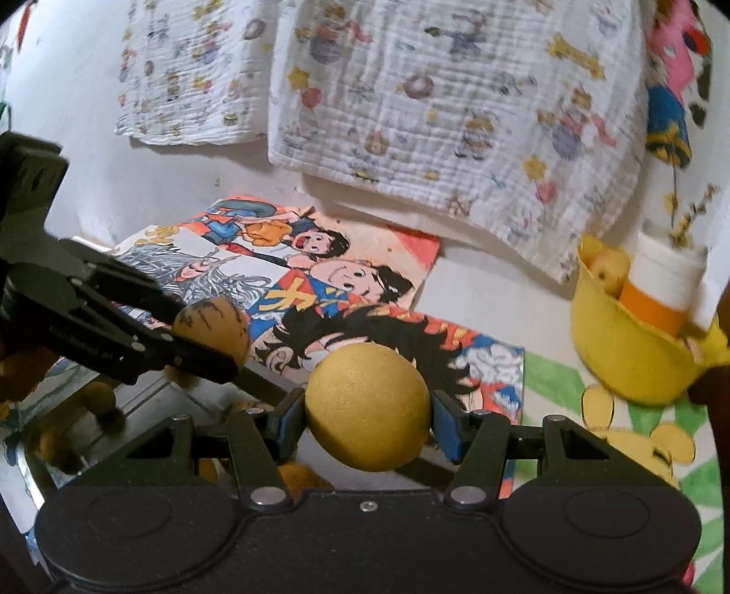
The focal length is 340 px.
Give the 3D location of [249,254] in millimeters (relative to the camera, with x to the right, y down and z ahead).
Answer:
(-152, -77, 411)

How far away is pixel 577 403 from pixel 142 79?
0.908 meters

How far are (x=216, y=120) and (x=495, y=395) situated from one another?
555 millimetres

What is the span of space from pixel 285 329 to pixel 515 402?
21.5cm

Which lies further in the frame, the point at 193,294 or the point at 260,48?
the point at 260,48

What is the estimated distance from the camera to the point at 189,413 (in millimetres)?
221

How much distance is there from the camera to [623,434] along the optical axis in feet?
0.781

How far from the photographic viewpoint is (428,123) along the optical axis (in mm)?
356

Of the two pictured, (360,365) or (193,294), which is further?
(193,294)

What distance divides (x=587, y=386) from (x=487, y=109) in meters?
0.317

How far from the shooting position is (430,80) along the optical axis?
12.80 inches

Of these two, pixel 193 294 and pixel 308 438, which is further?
pixel 193 294

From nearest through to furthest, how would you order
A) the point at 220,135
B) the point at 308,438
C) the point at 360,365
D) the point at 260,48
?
the point at 360,365, the point at 308,438, the point at 260,48, the point at 220,135

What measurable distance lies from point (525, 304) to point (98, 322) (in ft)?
1.371

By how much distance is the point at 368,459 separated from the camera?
0.367ft

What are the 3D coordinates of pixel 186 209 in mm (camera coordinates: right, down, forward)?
(-385, -223, 625)

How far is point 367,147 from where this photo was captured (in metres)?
0.397

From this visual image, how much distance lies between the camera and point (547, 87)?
10.72 inches

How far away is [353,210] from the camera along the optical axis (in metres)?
0.479

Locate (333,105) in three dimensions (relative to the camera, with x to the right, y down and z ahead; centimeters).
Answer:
(-4.4, -26.0, 36.7)

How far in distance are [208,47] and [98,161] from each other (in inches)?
22.85

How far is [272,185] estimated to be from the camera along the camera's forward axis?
51.8 centimetres

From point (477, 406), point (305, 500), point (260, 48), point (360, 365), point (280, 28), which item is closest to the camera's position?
point (305, 500)
